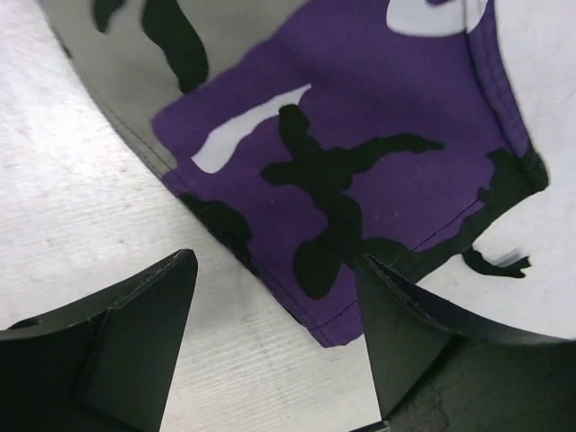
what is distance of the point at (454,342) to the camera 62 mm
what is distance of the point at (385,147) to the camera 198 mm
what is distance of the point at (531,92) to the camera 206 mm
